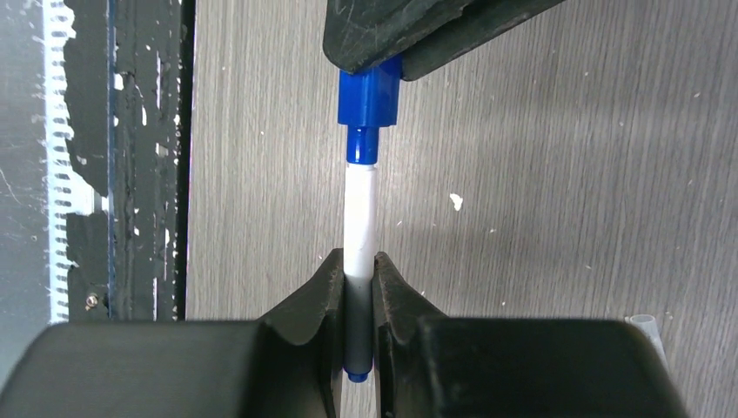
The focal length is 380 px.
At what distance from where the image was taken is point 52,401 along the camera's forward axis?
3.0 centimetres

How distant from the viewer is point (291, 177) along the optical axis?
255mm

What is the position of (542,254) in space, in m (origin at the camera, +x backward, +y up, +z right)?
(-0.218, -0.024, 0.104)

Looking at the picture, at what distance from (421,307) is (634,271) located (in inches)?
7.07

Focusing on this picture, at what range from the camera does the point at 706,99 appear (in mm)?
190

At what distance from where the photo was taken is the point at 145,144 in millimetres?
282

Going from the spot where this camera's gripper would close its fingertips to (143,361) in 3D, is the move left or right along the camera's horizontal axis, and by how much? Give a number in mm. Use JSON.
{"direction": "left", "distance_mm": 16}

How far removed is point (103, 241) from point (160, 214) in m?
0.06

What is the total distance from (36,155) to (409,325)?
0.37 m

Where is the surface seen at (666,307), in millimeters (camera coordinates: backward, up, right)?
(-205, -52, 166)

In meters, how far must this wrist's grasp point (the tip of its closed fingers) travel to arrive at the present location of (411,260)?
0.10

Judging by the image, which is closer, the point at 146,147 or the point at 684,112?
the point at 684,112

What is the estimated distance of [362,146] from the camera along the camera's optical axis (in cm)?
10.3

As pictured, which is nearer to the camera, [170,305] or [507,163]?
[507,163]

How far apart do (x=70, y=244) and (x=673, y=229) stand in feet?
1.40

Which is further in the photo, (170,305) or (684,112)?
(170,305)

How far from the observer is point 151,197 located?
0.938ft

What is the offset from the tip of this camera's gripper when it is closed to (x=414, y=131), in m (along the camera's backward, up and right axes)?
(-0.080, 0.068, 0.034)

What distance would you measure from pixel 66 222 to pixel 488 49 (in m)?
0.35

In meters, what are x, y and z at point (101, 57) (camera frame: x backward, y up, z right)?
(-0.281, 0.117, -0.199)

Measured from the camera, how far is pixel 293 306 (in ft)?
0.30

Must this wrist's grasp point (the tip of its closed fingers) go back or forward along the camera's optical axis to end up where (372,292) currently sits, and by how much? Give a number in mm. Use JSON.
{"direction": "back", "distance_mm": 41}

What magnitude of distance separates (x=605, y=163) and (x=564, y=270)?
0.209ft

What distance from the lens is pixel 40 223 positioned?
31.6cm

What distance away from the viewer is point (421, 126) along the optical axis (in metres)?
0.23
